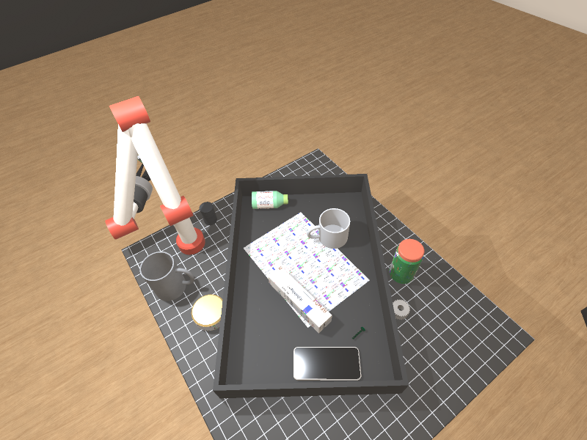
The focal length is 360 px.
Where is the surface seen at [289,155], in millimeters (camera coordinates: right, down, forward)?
(-24, -393, 2186)

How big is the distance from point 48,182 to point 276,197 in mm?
1728

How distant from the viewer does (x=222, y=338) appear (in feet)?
2.637

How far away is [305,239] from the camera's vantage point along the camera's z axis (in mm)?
1044

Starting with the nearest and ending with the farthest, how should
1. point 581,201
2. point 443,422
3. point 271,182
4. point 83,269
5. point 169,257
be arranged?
point 443,422 → point 169,257 → point 271,182 → point 83,269 → point 581,201

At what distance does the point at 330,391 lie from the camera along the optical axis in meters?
0.768

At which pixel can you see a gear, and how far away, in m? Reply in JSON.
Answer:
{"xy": [402, 307], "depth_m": 0.898}

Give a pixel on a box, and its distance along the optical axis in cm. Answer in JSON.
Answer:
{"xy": [300, 299], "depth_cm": 88.8}

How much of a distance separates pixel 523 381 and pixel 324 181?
110.9cm

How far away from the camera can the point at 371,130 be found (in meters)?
2.301

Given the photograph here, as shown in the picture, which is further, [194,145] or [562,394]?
[194,145]

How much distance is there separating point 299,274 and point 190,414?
79.6 centimetres

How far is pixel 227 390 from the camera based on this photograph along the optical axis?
740 millimetres

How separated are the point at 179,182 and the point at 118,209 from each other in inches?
47.01

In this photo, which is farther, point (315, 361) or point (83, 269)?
point (83, 269)

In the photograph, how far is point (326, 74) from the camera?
2708mm

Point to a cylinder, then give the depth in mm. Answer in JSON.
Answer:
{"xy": [208, 213], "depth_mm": 1046}

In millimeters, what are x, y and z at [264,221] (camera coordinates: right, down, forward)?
(-88, 3, 1090)

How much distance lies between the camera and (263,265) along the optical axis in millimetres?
996

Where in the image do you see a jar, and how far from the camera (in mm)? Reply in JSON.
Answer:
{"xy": [406, 261], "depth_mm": 869}

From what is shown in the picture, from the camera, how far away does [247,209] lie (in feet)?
3.675
